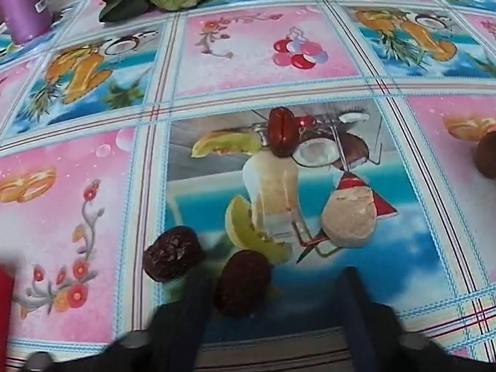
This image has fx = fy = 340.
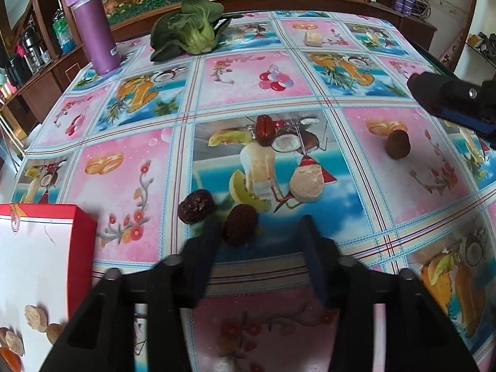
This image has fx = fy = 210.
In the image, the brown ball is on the right.
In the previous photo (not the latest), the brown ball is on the right.
